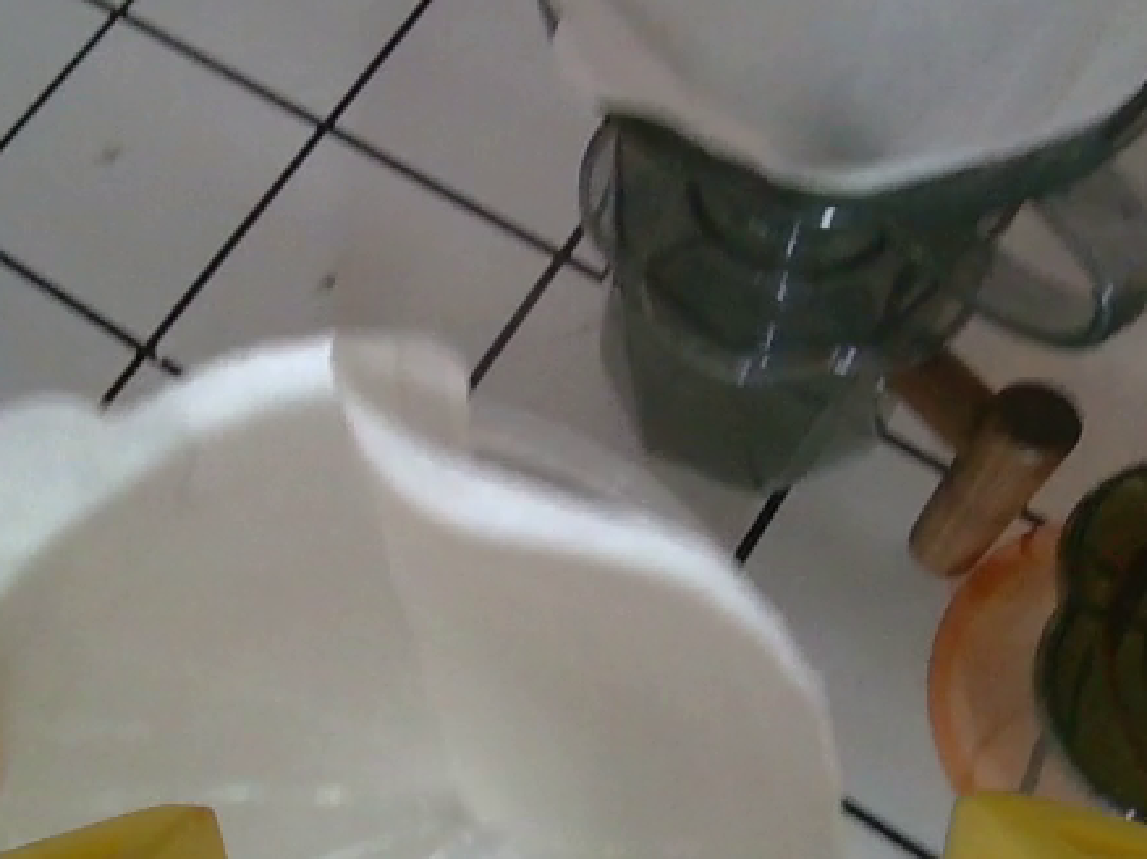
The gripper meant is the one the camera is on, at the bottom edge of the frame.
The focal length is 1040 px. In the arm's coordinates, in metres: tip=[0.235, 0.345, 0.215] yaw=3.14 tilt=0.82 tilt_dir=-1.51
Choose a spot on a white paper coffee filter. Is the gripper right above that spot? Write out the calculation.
White paper coffee filter: at (862, 14)
Spot straight below the gripper: (633, 850)
Gap right in the picture ≈ 0.055 m
Gap up in the picture ≈ 0.154 m
Picture right, in the arm's axes = (cos(yaw), sin(yaw)) = (cos(3.14), sin(3.14)) = (-1.000, 0.002)
Picture up, in the arm's axes = (-sin(yaw), cos(yaw)) = (-0.002, -1.000)
Move = gap right * picture right + gap up * picture up = 0.055 * (-1.000, 0.002) + 0.154 * (-0.002, -1.000) = (-0.055, -0.154) m
Goal = tip + move = (0.235, 0.345) + (-0.055, -0.154) = (0.180, 0.191) m
Distance to move = sqrt((-0.055)^2 + (-0.154)^2) = 0.164 m
Lined up (within 0.02 m)? 0.164 >= 0.02, so no
